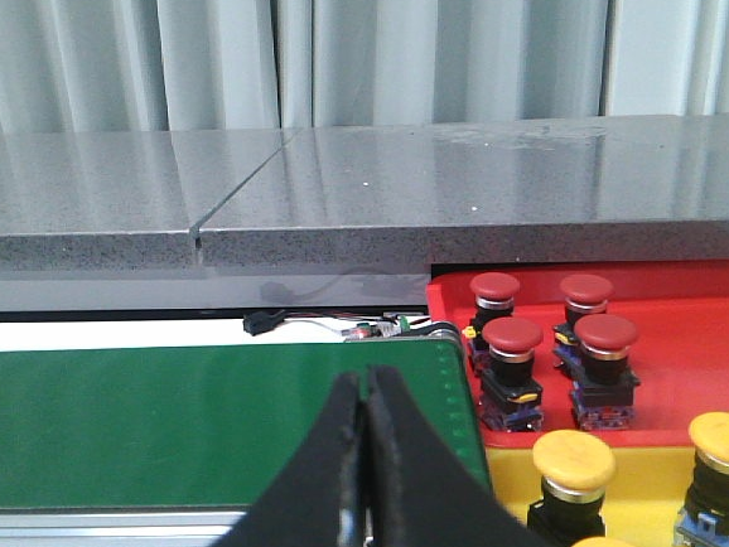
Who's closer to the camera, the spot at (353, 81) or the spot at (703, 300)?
From the camera's viewpoint, the closer of the spot at (353, 81) and the spot at (703, 300) is the spot at (703, 300).
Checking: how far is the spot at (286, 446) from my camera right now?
Relative to the camera, the spot at (286, 446) sits at a depth of 0.325 meters.
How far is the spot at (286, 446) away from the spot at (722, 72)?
Measured point to point, the spot at (286, 446) and the spot at (722, 72) are 1.098 meters apart.
